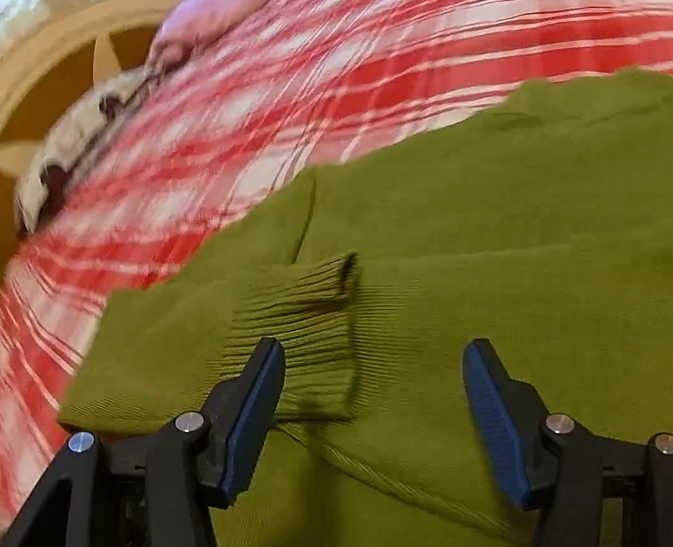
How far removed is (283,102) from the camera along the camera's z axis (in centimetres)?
37.5

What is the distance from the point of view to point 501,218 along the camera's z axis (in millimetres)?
150

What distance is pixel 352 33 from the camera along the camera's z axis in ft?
1.311

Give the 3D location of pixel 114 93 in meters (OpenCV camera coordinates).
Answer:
(-0.671, -0.509, 0.923)

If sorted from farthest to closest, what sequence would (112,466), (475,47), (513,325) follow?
(475,47) > (513,325) > (112,466)

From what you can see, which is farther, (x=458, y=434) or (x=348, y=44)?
(x=348, y=44)

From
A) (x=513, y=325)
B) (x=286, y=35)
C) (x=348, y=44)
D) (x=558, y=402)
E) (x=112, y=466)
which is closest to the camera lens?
(x=112, y=466)

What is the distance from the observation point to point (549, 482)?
2.18 inches

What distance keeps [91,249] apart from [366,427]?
48.7 centimetres

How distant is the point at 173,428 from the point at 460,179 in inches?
6.16

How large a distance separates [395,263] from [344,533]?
0.111m

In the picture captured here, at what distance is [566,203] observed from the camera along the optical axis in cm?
13.6

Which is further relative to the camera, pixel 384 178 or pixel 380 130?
pixel 380 130

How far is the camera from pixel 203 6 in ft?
3.362

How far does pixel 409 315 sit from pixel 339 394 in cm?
4.1

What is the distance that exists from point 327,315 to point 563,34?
25.1 cm

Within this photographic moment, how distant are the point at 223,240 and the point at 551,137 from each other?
0.209 m

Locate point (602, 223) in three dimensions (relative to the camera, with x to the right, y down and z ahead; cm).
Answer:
(10.1, -1.7, 12.2)

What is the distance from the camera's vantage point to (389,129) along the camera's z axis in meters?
0.240

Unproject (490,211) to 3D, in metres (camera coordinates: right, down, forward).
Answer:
(0.065, -0.026, 0.154)

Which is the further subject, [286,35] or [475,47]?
[286,35]

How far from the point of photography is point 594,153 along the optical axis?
5.45 inches

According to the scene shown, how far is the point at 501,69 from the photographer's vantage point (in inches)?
8.48
